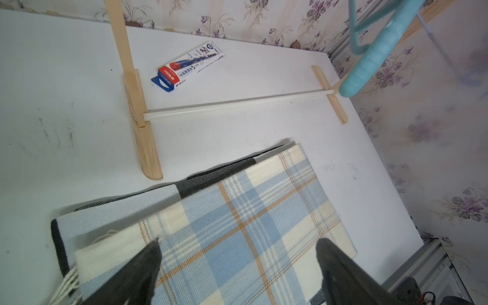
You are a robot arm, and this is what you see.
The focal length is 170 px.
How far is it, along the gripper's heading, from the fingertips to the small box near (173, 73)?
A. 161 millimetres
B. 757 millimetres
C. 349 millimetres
C
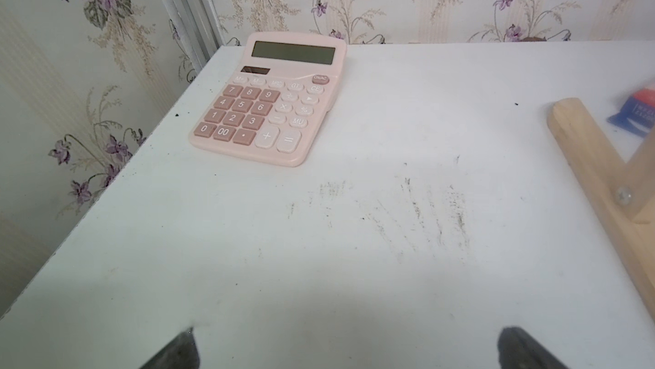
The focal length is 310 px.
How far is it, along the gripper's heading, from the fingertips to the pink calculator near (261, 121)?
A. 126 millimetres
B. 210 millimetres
B
